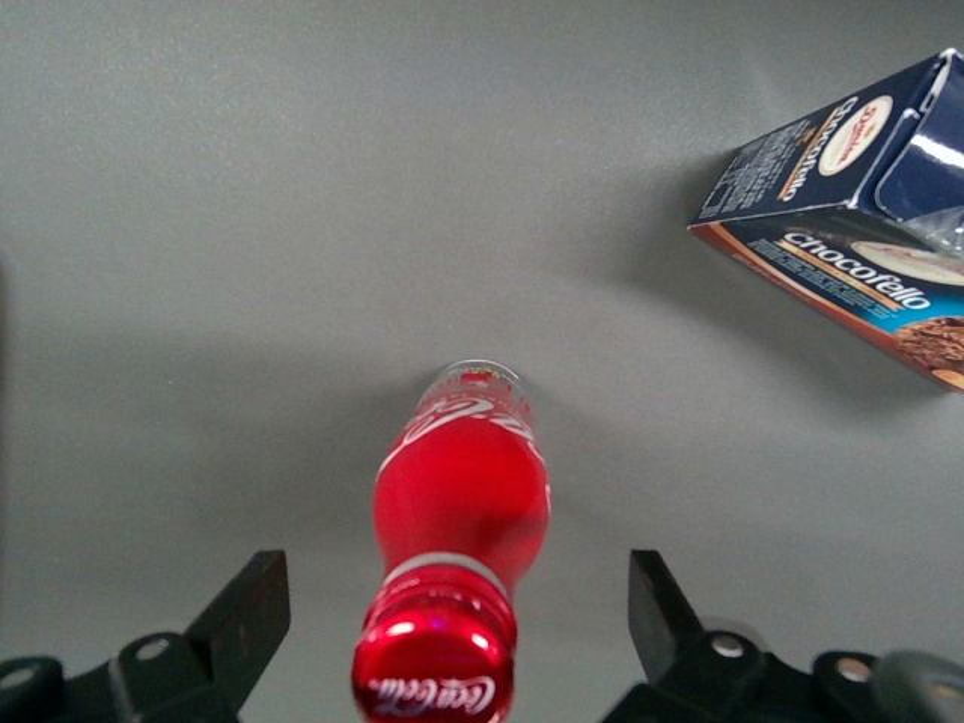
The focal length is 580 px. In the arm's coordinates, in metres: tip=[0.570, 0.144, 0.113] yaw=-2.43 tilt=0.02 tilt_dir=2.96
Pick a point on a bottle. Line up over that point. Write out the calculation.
Bottle: pixel (463, 481)
Spot straight below the gripper: (467, 433)
Gap right in the picture ≈ 0.004 m
Gap up in the picture ≈ 0.024 m (measured in the arm's xy plane; from this camera angle, the point appears below the landing spot)
Picture right, in the arm's axes = (cos(yaw), sin(yaw)) = (cos(-2.43), sin(-2.43)) = (-0.757, -0.653)
Picture up, in the arm's axes = (-sin(yaw), cos(yaw)) = (0.653, -0.757)
Move = gap right · picture right + gap up · picture up = 0.004 · (-0.757, -0.653) + 0.024 · (0.653, -0.757) = (0.013, -0.021) m
Goal = tip + move = (0.570, 0.144) + (0.013, -0.021) = (0.583, 0.123) m
Length of the move = √(0.013² + (-0.021)²) = 0.025 m
Already lined up (within 0.02 m)? 0.025 ≥ 0.02, so no
